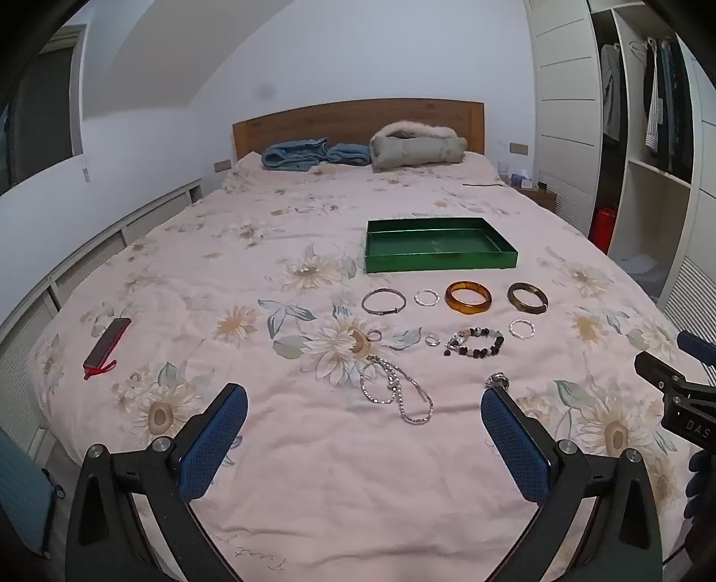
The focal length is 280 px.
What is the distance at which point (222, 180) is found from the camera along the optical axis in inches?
76.70

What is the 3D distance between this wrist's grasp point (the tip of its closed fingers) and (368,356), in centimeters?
21.1

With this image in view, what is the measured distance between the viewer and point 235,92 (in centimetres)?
148.3

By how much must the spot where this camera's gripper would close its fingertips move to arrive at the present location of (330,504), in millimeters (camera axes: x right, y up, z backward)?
(-30, -144, -68)

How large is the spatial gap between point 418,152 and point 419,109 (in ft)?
1.881

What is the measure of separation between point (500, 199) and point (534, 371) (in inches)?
34.07

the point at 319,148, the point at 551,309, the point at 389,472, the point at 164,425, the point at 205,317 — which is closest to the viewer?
the point at 389,472

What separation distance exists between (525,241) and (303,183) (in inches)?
45.37

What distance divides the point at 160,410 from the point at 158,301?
13.14 inches

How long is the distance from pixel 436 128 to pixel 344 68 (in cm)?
83.3

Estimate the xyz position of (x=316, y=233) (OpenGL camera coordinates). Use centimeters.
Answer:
(-12.7, 18.8, -70.1)

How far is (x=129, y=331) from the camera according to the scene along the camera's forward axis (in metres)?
0.412

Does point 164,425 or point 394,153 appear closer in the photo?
point 164,425

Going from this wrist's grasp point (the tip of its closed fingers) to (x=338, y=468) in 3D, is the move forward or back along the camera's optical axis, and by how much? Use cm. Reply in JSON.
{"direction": "forward", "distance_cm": 9.8}

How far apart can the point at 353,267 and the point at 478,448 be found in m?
0.390

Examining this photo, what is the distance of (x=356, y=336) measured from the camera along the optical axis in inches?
14.60

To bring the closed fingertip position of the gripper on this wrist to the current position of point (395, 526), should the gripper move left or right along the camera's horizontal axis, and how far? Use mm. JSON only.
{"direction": "right", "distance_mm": 26}

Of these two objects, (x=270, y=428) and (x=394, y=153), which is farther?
(x=394, y=153)

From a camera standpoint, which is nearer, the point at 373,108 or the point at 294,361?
the point at 294,361

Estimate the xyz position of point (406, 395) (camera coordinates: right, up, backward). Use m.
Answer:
(0.046, -0.100, -0.290)

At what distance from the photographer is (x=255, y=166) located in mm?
1521

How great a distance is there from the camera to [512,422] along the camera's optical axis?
81 mm

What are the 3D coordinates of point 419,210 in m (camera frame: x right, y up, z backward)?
(0.168, 0.290, -0.807)

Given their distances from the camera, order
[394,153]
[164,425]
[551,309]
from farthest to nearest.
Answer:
1. [394,153]
2. [551,309]
3. [164,425]

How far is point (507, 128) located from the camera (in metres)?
1.547

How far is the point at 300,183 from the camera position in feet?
4.434

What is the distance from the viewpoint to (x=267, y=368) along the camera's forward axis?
32.9 cm
